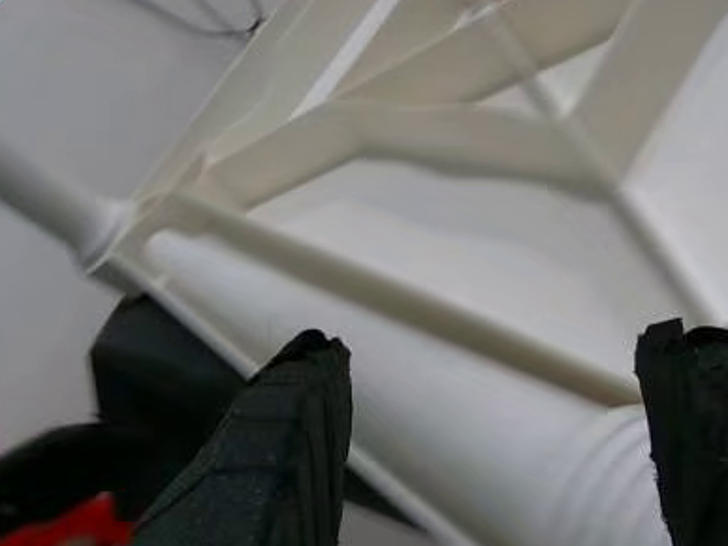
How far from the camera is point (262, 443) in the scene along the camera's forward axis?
0.075 metres

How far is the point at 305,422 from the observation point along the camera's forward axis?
0.258ft

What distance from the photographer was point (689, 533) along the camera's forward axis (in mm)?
81

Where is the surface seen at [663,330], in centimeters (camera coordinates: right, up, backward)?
(3.9, -0.8, -9.6)

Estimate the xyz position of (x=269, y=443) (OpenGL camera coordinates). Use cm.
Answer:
(-0.9, -1.7, -7.5)

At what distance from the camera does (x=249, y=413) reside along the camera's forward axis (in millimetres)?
82

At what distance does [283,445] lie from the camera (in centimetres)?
7.4

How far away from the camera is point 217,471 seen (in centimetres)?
7.3

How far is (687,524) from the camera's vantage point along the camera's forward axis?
0.082m

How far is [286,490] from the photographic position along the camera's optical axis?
69 mm

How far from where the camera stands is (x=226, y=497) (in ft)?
0.226

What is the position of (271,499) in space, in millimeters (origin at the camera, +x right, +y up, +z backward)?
(-8, -20, -68)
